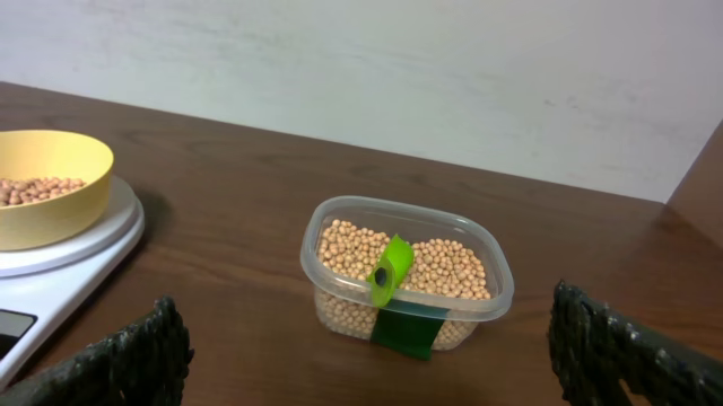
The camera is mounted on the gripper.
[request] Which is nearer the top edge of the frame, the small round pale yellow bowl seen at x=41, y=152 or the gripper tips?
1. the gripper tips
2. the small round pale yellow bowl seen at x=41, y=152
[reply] 2
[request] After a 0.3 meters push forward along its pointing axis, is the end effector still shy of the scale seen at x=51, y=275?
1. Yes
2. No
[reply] 2
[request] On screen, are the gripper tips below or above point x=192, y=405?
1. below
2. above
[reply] 2
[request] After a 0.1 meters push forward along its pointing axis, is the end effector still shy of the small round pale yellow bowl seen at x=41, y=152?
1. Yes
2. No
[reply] 1
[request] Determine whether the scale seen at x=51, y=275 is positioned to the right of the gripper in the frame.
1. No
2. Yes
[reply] 1
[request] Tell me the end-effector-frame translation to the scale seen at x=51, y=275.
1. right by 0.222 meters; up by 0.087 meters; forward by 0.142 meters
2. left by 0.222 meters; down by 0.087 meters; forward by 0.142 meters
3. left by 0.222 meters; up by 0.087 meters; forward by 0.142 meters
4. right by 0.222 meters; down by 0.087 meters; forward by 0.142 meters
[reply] 2
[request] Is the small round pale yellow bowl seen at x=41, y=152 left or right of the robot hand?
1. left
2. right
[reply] 1
